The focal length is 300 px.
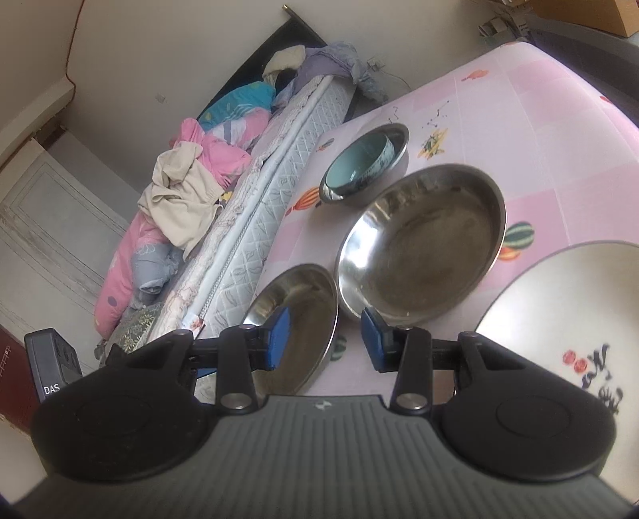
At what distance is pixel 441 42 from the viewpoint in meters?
1.413

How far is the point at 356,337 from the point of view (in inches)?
11.95

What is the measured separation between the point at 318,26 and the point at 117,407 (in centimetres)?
208.2

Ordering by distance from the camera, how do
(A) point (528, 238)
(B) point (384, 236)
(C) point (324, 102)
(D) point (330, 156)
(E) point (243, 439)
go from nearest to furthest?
(E) point (243, 439)
(A) point (528, 238)
(B) point (384, 236)
(D) point (330, 156)
(C) point (324, 102)

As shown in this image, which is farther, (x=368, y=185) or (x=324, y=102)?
(x=324, y=102)

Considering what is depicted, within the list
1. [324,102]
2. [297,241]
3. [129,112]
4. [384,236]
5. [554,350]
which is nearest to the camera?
[554,350]

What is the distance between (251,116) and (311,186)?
0.994 meters

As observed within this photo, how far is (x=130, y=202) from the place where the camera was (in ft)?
11.049

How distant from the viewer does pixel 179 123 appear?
2432 millimetres

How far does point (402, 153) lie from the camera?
37.3 cm

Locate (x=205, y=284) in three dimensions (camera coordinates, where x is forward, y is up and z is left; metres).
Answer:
(0.725, -0.106, 0.308)

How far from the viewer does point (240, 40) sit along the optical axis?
171.8cm

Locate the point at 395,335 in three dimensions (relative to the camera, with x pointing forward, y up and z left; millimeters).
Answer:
(94, -31, -24)

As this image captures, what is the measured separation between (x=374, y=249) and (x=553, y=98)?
1.084 ft

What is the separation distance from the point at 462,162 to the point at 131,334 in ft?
2.972

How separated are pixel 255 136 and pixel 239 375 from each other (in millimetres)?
1469

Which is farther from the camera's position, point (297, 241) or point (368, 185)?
point (297, 241)

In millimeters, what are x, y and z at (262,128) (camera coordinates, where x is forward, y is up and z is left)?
(1441, 593, 317)

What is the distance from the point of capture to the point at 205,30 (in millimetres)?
1681

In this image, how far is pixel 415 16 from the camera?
4.395 ft

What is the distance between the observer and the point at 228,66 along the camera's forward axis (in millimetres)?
1907

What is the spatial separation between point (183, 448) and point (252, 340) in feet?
0.167

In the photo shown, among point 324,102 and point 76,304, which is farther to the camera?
point 76,304
